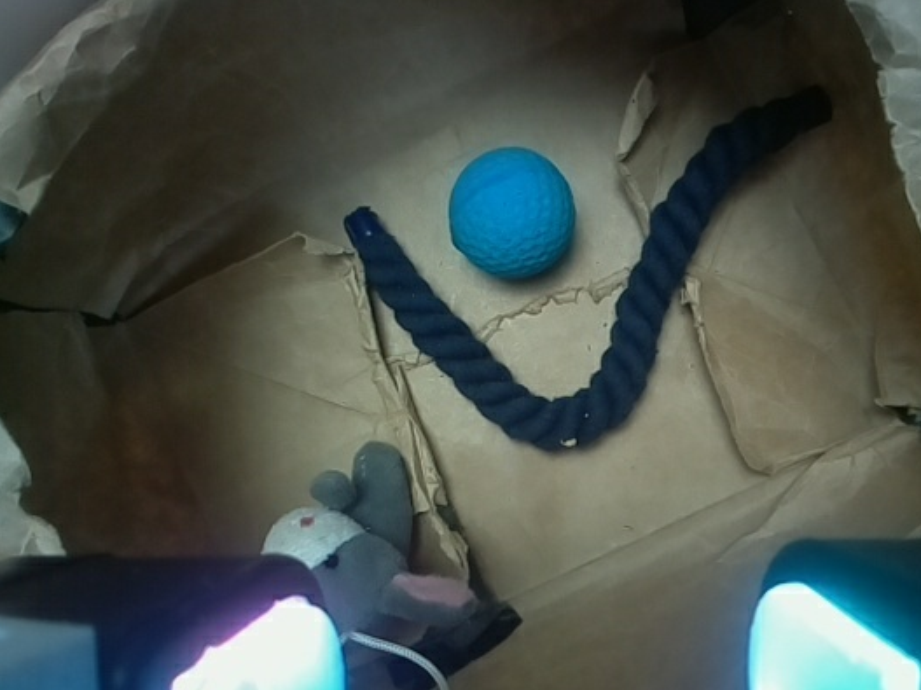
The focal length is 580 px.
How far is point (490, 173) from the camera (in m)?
0.172
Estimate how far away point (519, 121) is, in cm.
20.2
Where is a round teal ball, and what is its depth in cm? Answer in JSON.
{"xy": [511, 210], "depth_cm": 17.2}
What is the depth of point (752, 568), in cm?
19.1
